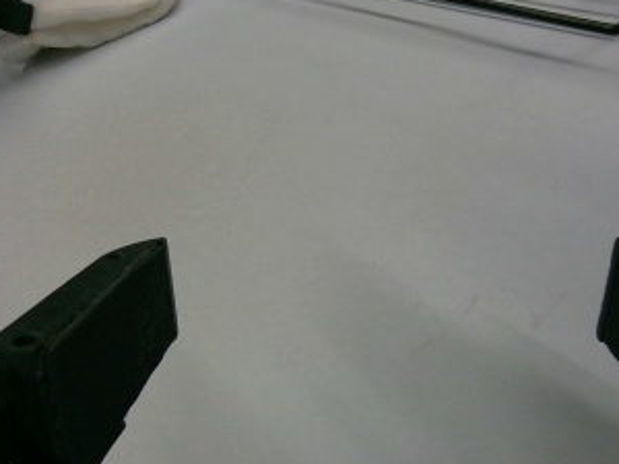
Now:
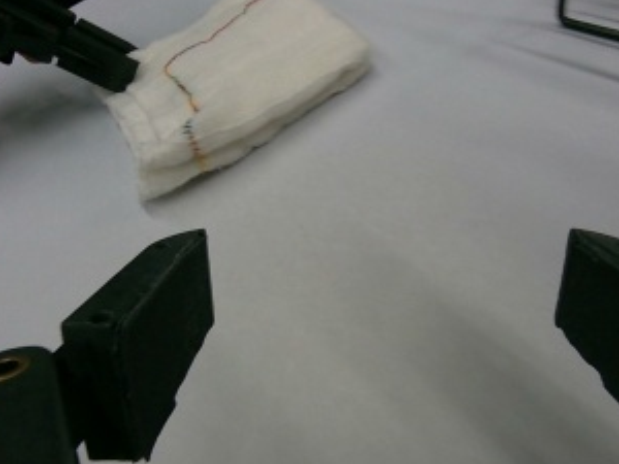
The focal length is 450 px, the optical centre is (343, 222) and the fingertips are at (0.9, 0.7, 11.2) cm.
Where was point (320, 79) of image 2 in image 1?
[138, 4]
